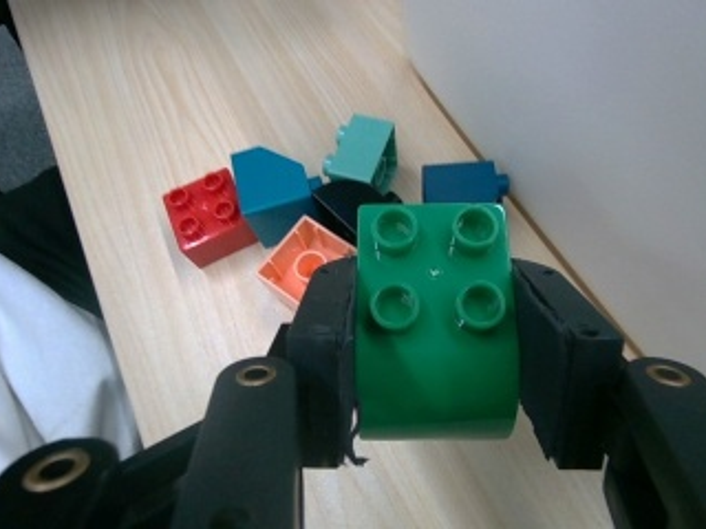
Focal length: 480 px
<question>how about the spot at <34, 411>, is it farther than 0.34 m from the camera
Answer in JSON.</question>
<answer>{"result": false}</answer>
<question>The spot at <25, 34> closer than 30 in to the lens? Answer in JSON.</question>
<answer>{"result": true}</answer>
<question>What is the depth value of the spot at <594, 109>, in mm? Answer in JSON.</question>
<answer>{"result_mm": 125}</answer>
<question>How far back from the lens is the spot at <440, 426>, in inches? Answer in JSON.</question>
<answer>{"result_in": 3.4}</answer>
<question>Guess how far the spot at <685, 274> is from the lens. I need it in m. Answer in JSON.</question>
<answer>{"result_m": 0.126}</answer>
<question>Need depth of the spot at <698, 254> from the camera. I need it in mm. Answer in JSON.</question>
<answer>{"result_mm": 117}</answer>
